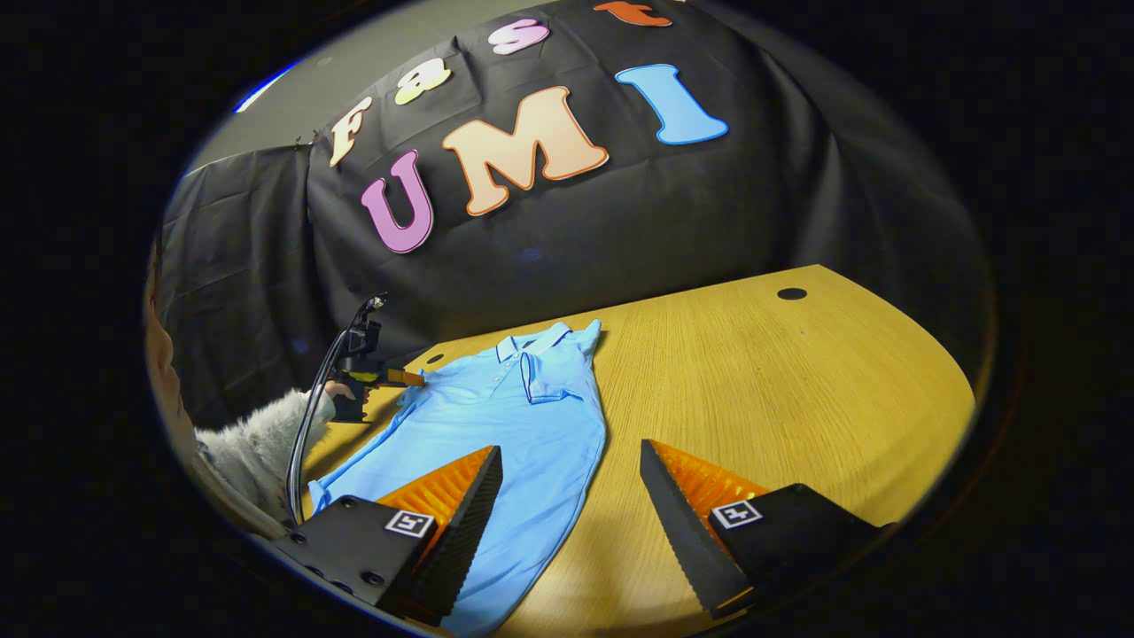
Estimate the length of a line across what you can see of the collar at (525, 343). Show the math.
Real size ≈ 16.5 cm
Edges: (496, 352), (570, 332)
Apparent size = √((570 − 496)² + (352 − 332)²) = 77 px
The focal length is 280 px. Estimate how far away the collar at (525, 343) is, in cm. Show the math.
Depth = focal length × real size ÷ apparent size = 280 × 16.5 ÷ 77 = 60.0 cm
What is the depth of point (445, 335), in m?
0.855
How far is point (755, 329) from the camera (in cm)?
33.7
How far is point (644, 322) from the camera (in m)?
0.506
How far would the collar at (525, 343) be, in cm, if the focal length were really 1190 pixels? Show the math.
Depth = focal length × real size ÷ apparent size = 1190 × 16.5 ÷ 77 = 255.0 cm
